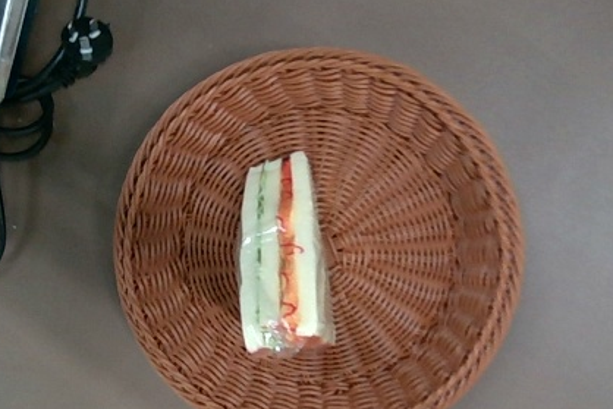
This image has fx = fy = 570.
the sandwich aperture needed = 5.7 cm
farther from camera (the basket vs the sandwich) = The basket
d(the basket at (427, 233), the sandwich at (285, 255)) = 12.5 cm
